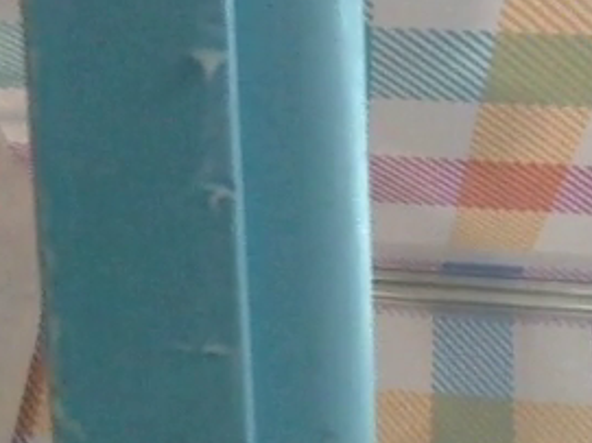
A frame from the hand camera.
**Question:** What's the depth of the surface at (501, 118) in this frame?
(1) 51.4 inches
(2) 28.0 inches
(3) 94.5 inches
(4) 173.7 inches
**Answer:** 2

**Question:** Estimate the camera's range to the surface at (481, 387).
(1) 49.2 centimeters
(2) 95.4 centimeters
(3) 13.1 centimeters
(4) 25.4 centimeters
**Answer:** 2

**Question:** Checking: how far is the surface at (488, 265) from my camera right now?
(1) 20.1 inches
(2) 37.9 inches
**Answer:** 2

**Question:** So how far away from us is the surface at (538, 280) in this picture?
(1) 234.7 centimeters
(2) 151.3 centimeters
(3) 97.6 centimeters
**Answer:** 3

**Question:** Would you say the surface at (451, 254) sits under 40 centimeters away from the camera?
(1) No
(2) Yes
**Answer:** 1

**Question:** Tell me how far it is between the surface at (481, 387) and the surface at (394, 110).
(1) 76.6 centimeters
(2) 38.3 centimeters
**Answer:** 2

